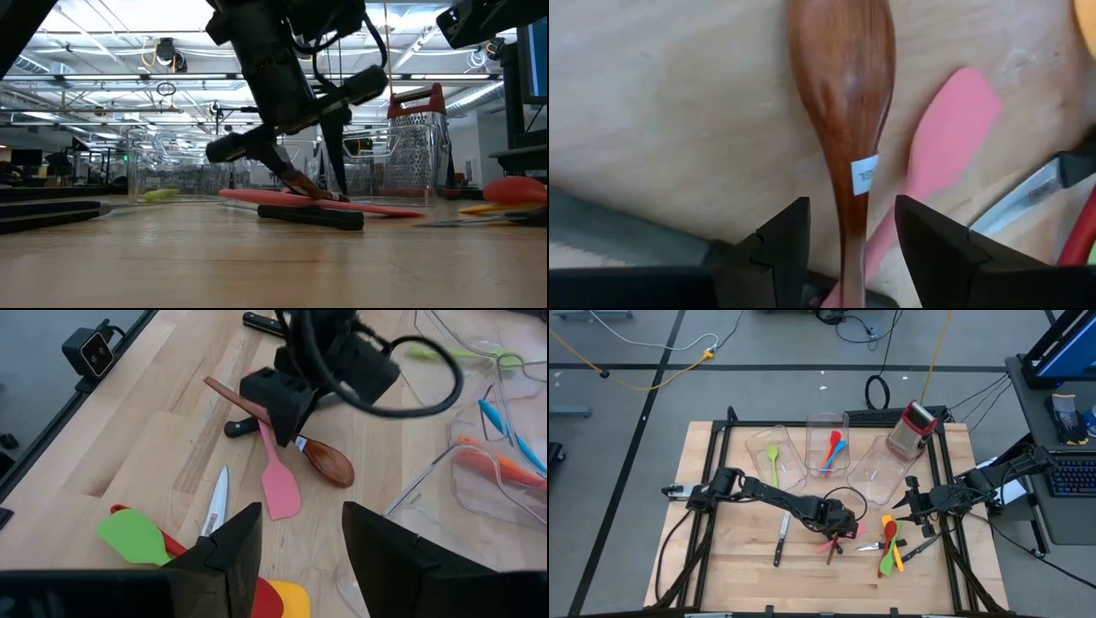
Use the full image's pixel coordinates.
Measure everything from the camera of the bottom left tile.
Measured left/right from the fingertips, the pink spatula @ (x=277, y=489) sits 7 millimetres to the left.
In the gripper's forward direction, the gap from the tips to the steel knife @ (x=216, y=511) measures 168 millimetres.
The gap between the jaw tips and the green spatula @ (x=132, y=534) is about 212 millimetres.
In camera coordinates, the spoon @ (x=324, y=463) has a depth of 324 millimetres.
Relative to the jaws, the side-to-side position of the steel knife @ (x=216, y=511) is 74 millimetres to the left.
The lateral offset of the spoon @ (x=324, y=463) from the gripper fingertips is 48 millimetres to the right.
